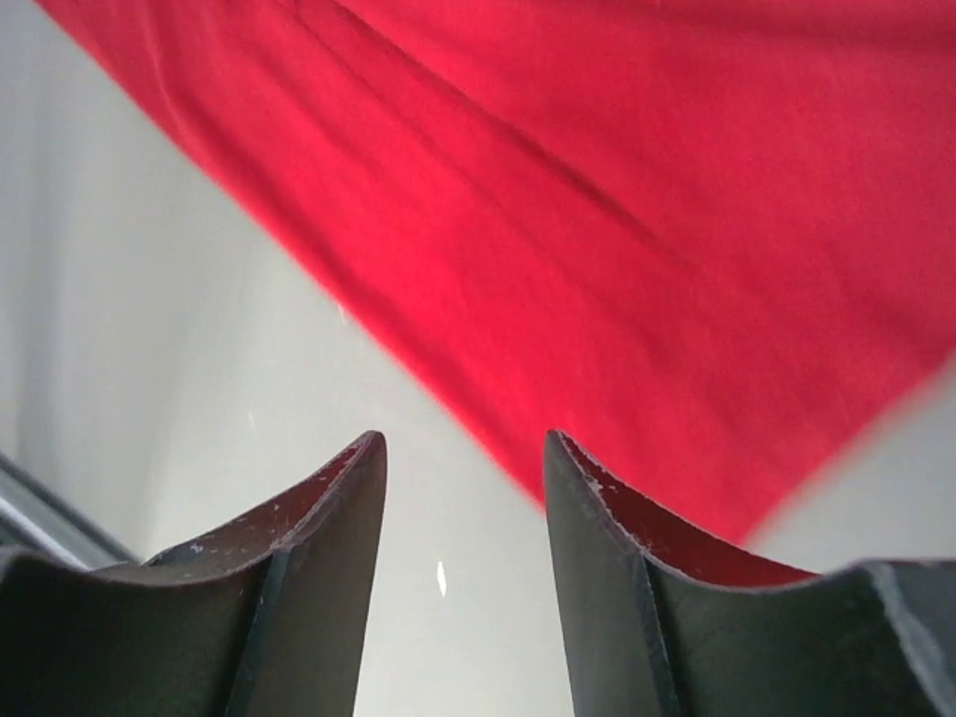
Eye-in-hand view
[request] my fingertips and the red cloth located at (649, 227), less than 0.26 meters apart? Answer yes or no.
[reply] yes
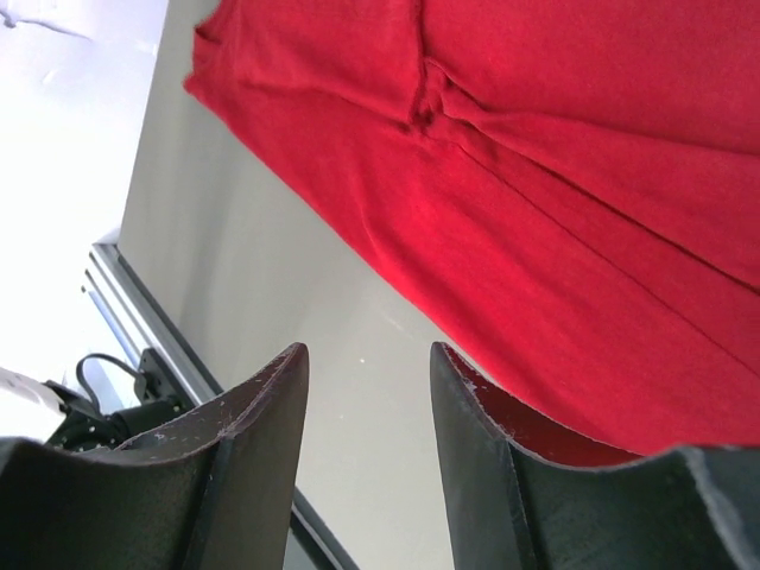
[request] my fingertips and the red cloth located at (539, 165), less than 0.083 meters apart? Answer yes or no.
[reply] no
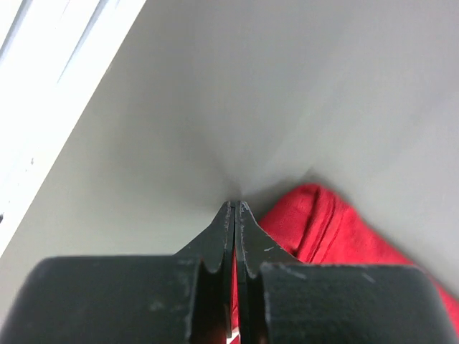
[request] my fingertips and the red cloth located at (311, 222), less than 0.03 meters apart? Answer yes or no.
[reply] no
